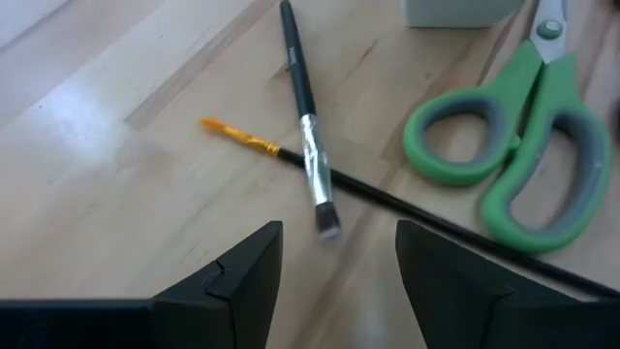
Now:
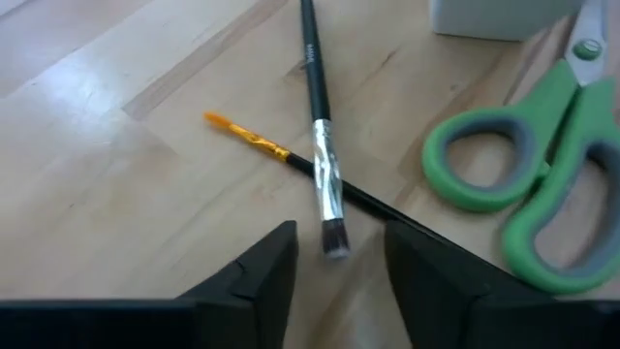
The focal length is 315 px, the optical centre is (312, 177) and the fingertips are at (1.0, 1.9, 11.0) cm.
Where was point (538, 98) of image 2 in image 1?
[507, 78]
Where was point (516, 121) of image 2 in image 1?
[488, 100]
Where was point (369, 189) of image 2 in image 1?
[356, 174]
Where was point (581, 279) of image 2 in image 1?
[555, 236]
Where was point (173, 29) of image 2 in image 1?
[166, 43]
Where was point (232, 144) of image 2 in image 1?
[227, 145]
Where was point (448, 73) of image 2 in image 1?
[422, 62]
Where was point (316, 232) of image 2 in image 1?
[310, 216]
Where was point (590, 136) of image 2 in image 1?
[555, 108]
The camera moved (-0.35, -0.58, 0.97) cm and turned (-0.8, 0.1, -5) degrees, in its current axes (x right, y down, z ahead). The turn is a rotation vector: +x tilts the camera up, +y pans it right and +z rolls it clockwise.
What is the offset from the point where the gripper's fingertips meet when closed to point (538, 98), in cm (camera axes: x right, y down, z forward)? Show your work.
Match in image 1: (507, 78)
Lens distortion: small
Corrected for the turn = (507, 78) rotated by (0.8, -0.1, 5) degrees = (515, 91)
Parallax in x = 515 - 538 = -23 px
Pixels from centre = 515 - 312 = 203 px
Depth = (focal length * move right - pixels from centre * move ahead) / parallax = (315 * (-0.35) - 203 * 0.97) / (-23) = (-110.25 - 196.91) / (-23) = -307.16 / (-23) = 13.4 cm
Right of the camera: about 9.8 cm
Down from the camera: about -3.4 cm
From the fingertips = (right, down, depth) - fingertips = (9.8, -3.4, 13.4) - (1.0, 1.9, 11.0) = (8.8, -5.3, 2.4) cm
Between the fingers? no
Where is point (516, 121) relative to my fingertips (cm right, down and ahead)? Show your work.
Match in image 1: (488, 100)
Lens distortion: small
Corrected for the turn = (488, 100) rotated by (0.8, -0.1, 5) degrees = (494, 111)
Parallax in x = 494 - 516 = -22 px
Pixels from centre = 494 - 312 = 182 px
Depth = (focal length * move right - pixels from centre * move ahead) / parallax = (315 * (-0.35) - 182 * 0.97) / (-22) = (-110.25 - 176.54) / (-22) = -286.79 / (-22) = 13.0 cm
Right of the camera = (x - centre x) * depth / focal length = (516 - 312) * 13.0 / 315 = 8.4 cm
Down from the camera = (y - centre y) * depth / focal length = (121 - 177) * 13.0 / 315 = -2.3 cm
From the fingertips = (right, down, depth) - fingertips = (8.4, -2.3, 13.0) - (1.0, 1.9, 11.0) = (7.4, -4.2, 2.0) cm
Between the fingers? no
